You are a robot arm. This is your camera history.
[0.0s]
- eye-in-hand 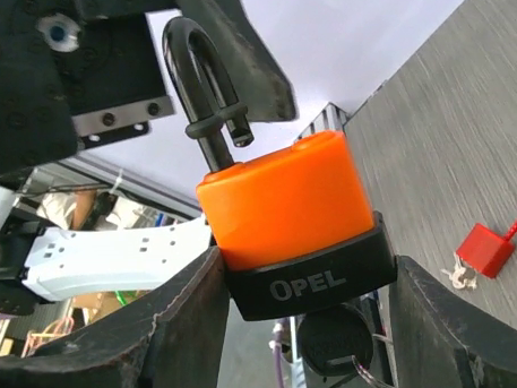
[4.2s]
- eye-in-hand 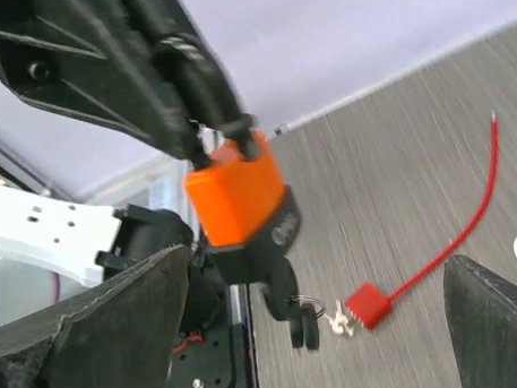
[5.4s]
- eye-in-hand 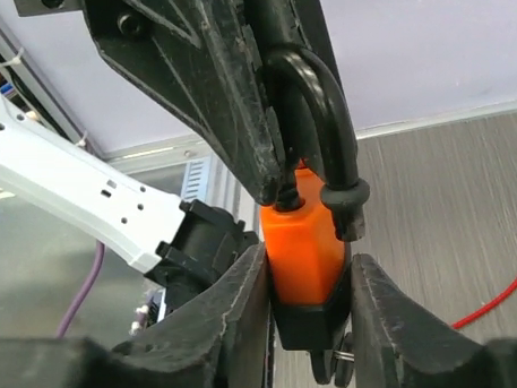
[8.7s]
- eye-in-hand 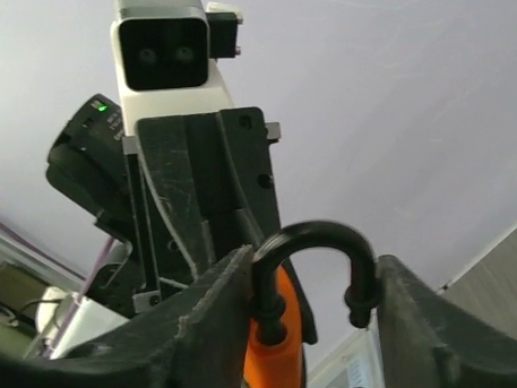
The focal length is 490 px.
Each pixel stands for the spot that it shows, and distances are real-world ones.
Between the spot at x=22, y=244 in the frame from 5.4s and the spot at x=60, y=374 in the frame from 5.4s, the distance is seventy-eight centimetres.
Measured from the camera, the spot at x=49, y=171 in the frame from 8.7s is thirty-four centimetres away.
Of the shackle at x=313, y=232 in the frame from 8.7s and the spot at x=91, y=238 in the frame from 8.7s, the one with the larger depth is the spot at x=91, y=238 in the frame from 8.7s.
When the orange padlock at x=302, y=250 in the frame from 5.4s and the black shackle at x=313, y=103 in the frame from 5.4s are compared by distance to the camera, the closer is the black shackle.
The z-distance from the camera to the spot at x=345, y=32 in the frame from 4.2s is sixty-seven centimetres.
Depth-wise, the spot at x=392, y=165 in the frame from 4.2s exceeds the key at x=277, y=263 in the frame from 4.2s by thirty-seven centimetres.
